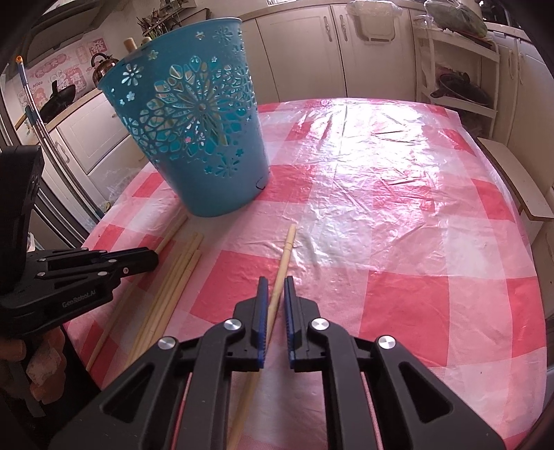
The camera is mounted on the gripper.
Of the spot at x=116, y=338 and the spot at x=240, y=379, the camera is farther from the spot at x=116, y=338.
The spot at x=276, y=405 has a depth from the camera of 8 cm.
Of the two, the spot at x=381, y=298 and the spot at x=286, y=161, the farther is the spot at x=286, y=161.
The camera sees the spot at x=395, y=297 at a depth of 11 cm.
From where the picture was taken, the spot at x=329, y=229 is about 15 cm away.
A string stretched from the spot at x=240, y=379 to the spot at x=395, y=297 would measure 10 cm.
